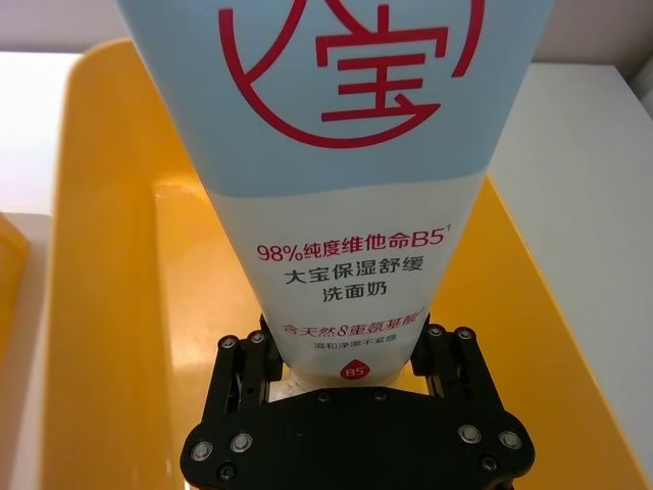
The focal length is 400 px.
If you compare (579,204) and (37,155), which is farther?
(579,204)

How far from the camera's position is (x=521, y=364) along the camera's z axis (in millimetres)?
199

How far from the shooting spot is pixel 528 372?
0.195 meters

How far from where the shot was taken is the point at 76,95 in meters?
0.201

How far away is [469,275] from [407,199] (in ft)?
0.553

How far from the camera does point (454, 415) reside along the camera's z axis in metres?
0.108

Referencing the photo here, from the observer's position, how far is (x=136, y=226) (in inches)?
10.42

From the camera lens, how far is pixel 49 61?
0.357m

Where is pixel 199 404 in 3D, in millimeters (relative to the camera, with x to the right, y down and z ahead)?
(-79, 98, 245)

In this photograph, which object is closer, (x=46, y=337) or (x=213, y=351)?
(x=46, y=337)

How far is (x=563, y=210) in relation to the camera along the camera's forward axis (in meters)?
0.373

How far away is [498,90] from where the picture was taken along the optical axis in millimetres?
69

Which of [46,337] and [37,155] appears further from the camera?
[37,155]

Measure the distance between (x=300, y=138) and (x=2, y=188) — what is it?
0.327 meters

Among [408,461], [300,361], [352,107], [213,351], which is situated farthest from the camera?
[213,351]

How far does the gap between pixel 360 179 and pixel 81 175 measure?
171mm

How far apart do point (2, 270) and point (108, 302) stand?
0.099m

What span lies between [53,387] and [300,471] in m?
0.098

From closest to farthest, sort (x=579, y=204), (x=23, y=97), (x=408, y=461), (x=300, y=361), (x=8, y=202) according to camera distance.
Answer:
(x=408, y=461) < (x=300, y=361) < (x=8, y=202) < (x=23, y=97) < (x=579, y=204)

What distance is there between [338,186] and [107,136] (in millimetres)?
212

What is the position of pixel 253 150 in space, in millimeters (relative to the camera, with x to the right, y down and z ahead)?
(-13, -16, 70)

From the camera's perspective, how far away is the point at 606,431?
15.9cm

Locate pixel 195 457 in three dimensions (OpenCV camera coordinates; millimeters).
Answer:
(-35, 56, 104)
